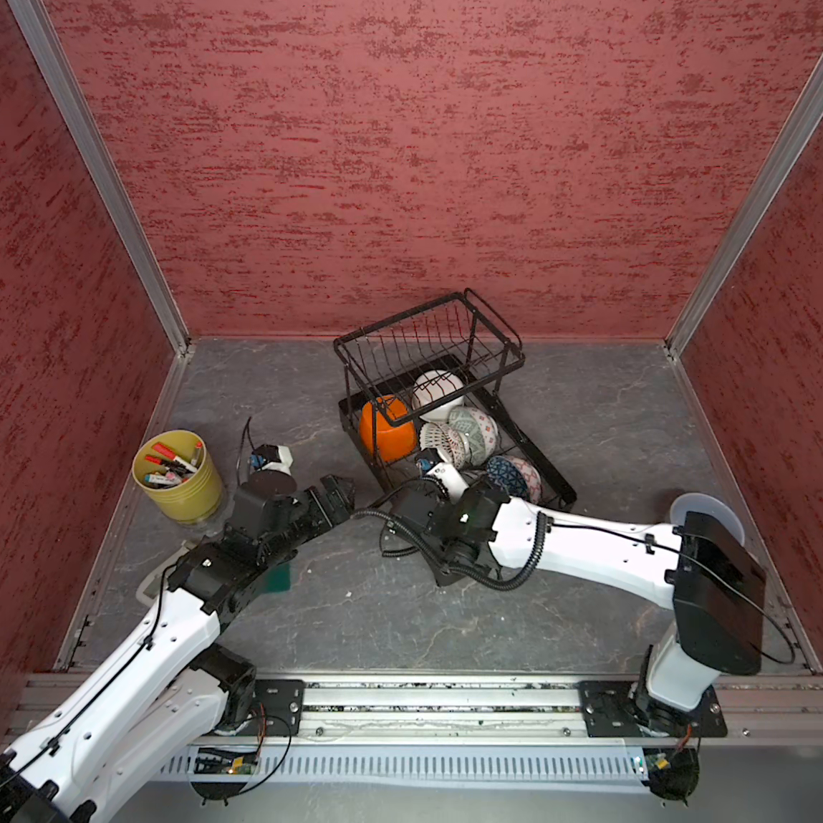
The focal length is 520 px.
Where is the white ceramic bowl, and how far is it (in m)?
(438, 392), 0.813 m
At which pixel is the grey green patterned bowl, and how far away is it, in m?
(480, 432), 0.935 m
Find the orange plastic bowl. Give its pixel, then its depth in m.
(387, 430), 0.951 m
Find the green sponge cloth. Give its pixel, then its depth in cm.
(279, 577), 87.9 cm
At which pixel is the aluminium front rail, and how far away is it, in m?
(473, 710), 0.762 m
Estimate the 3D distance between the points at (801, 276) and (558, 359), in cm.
47.0
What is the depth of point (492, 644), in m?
0.815
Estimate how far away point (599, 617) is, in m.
0.844
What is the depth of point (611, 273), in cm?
112.5
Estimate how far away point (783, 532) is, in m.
0.929
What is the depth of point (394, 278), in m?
1.132
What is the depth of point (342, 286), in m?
1.149
